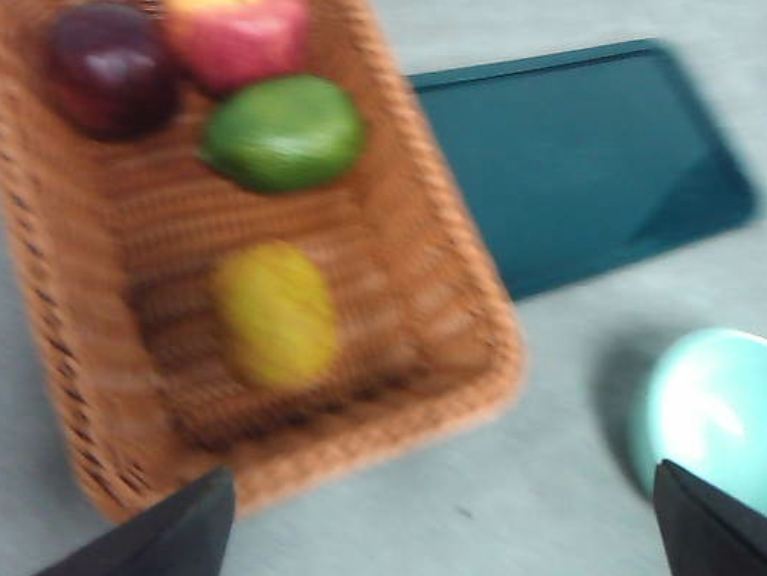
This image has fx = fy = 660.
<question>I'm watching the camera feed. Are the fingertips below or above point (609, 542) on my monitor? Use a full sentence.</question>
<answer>In the camera image, the fingertips are above point (609, 542).</answer>
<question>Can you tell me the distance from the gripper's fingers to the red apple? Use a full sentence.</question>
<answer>The Euclidean distance from the gripper fingertips to the red apple is 28cm.</answer>
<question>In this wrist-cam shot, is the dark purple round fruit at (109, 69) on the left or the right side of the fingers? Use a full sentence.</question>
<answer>With the gripper as reference, the dark purple round fruit at (109, 69) sits to the left.</answer>
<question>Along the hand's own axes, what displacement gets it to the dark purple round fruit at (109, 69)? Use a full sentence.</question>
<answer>In the end effector's frame, the offset from the fingertips to the dark purple round fruit at (109, 69) is 16cm to the left, 7cm up and 22cm forward.</answer>
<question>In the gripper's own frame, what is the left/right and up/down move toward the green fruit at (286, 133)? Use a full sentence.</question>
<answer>The sideways and vertical offset from the gripper's axis to the green fruit at (286, 133) is 8cm to the left and 4cm up.</answer>
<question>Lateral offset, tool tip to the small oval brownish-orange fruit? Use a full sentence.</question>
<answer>Compared with the fingertips, the small oval brownish-orange fruit sits off to the side by 8cm to the left.</answer>
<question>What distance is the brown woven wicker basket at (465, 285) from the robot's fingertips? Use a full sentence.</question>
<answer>The brown woven wicker basket lies roughly 21cm from the fingertips.</answer>
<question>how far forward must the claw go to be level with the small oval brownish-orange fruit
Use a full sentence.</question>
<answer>In the pointing direction, the distance still to close between the jaws and the small oval brownish-orange fruit is 17cm.</answer>
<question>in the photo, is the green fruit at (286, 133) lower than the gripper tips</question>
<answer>No.</answer>
